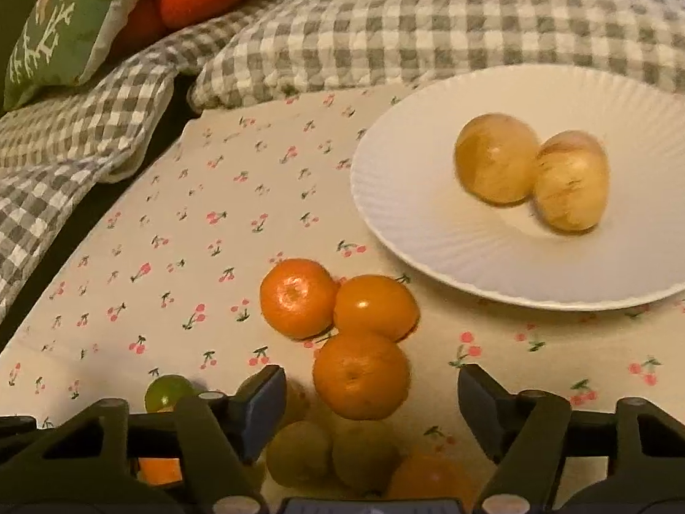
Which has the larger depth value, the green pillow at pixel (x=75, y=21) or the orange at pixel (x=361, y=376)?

The green pillow, I'd say.

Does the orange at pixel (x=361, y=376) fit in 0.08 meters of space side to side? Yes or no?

Yes.

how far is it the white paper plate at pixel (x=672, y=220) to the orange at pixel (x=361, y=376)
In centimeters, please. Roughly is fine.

I'd say 16 centimeters.

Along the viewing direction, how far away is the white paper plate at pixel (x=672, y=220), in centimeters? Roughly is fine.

About 19 centimeters.

